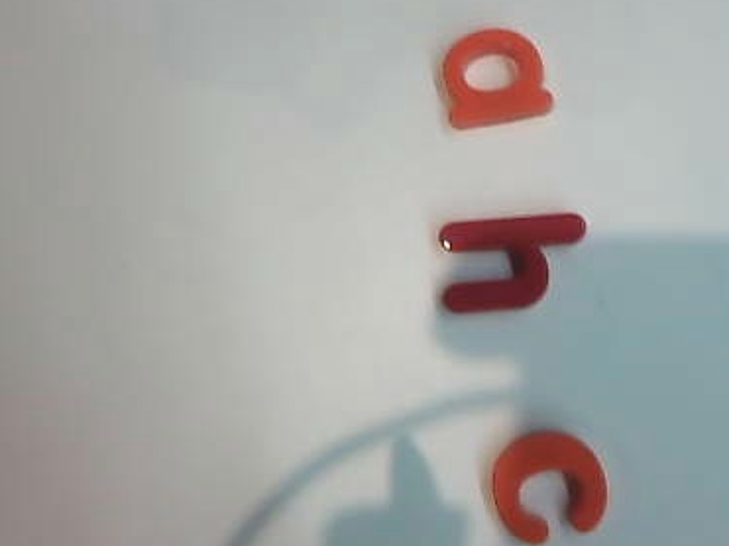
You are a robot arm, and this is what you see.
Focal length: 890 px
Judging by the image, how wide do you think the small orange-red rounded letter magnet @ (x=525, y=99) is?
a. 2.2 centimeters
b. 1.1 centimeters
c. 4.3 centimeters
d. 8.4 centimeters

a

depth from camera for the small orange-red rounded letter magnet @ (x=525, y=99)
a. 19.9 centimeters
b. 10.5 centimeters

a

